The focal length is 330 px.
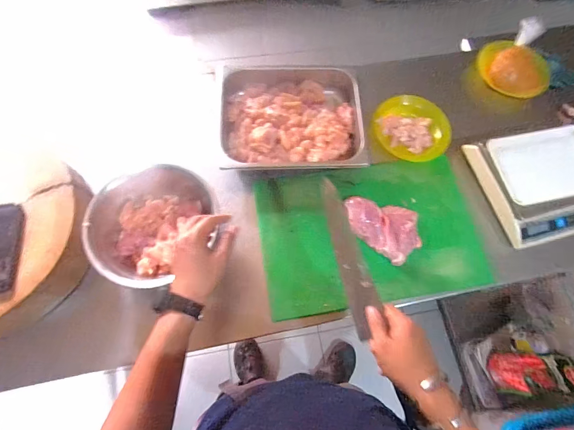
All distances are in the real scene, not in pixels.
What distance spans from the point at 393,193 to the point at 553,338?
0.935 meters

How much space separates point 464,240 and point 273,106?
50.5cm

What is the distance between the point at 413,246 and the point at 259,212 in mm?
326

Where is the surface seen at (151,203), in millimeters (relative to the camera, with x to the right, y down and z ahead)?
(-276, -24, 664)

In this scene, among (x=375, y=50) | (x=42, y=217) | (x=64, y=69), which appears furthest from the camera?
(x=375, y=50)

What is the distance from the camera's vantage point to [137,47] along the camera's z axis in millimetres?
1740

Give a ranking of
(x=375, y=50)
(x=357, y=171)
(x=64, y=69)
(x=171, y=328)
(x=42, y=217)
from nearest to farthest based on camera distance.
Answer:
1. (x=171, y=328)
2. (x=42, y=217)
3. (x=357, y=171)
4. (x=64, y=69)
5. (x=375, y=50)

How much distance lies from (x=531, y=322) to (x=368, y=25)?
1.749 m

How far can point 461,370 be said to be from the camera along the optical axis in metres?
1.312

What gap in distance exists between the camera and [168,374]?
0.416 metres

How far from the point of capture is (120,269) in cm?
62.5

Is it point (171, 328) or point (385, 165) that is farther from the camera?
point (385, 165)

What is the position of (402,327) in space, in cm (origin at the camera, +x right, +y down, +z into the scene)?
(16.0, 15.6, 45.2)

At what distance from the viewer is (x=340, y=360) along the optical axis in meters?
1.346

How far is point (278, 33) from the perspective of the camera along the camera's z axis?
2.011 meters

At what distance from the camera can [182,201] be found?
695 millimetres

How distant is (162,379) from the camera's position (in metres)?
0.409

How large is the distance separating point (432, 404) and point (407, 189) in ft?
1.426

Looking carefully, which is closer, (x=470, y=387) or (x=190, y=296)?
(x=190, y=296)

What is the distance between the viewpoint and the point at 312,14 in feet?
6.396

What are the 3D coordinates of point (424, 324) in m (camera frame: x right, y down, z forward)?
(0.605, 0.482, 1.425)

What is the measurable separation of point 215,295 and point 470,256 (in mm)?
540

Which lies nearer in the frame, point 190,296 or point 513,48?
point 190,296
